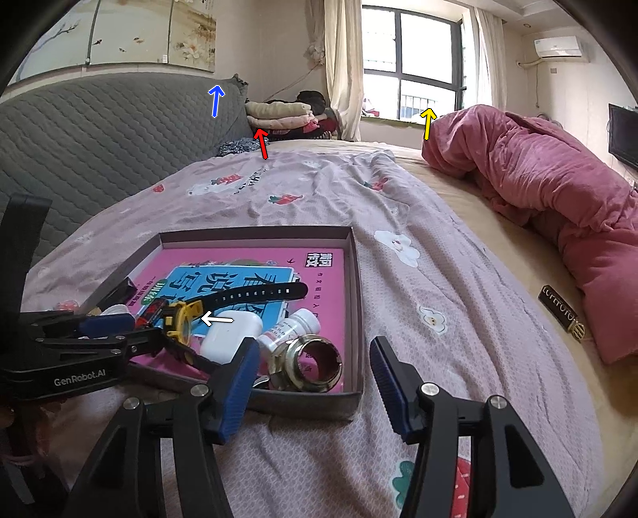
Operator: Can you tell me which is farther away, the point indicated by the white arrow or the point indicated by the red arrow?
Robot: The point indicated by the red arrow.
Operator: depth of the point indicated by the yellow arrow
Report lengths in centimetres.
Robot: Approximately 262.5 cm.
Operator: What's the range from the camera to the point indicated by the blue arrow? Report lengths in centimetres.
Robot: Approximately 113.3 cm.
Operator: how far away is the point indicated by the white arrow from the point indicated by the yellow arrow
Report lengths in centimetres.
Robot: Approximately 385.4 cm.
